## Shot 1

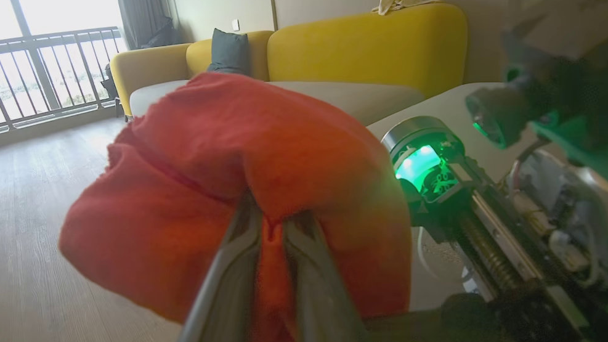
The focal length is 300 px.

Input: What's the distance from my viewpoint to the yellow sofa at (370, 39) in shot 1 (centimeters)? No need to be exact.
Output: 130 cm, roughly.
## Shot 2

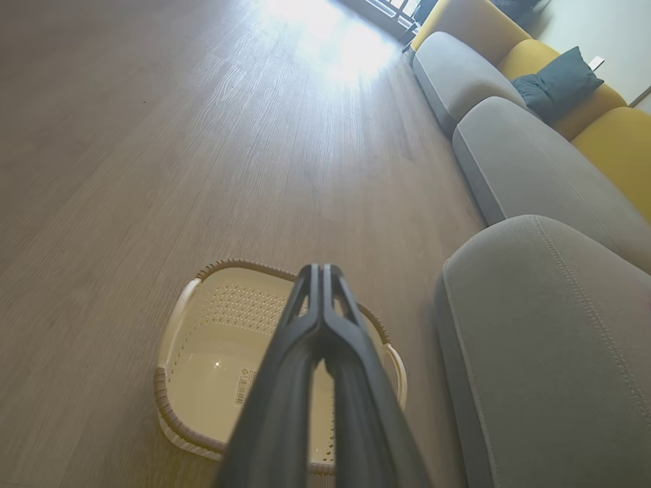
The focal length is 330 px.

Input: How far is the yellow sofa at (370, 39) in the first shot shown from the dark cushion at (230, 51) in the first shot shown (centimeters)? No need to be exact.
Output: Just about 94 cm.
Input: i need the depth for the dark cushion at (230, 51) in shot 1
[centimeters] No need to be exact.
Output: Roughly 183 cm.
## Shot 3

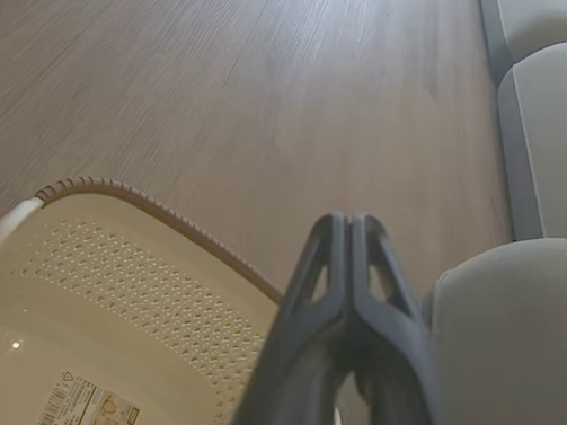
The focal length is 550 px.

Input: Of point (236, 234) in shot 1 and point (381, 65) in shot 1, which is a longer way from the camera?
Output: It's point (381, 65) in shot 1.
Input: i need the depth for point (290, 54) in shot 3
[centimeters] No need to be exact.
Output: Its depth is about 99 cm.
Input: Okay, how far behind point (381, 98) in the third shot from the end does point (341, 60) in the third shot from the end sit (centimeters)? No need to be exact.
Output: Just about 32 cm.
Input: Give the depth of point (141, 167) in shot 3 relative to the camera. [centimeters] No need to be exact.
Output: I'd say 67 cm.
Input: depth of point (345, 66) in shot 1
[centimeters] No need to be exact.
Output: The camera is 142 cm from point (345, 66) in shot 1.
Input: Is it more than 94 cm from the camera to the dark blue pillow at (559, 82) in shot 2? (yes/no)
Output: yes
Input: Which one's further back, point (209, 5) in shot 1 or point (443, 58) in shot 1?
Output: The farther one is point (209, 5) in shot 1.
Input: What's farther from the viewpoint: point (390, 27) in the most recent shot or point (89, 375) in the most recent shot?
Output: Point (390, 27) in the most recent shot is the farther one.
